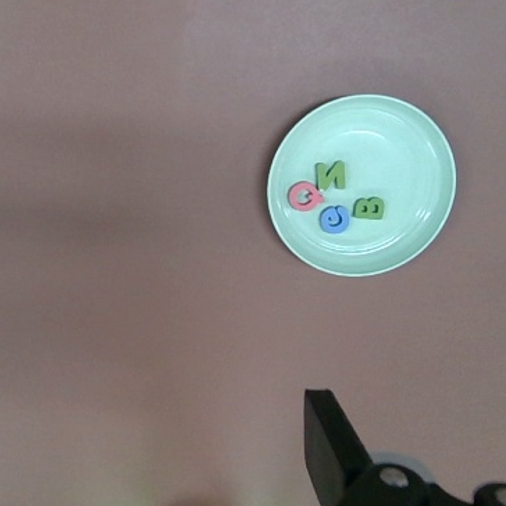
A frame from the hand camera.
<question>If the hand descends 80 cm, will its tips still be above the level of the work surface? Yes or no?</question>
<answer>No</answer>
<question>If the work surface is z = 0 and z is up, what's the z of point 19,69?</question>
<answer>0.0 cm</answer>
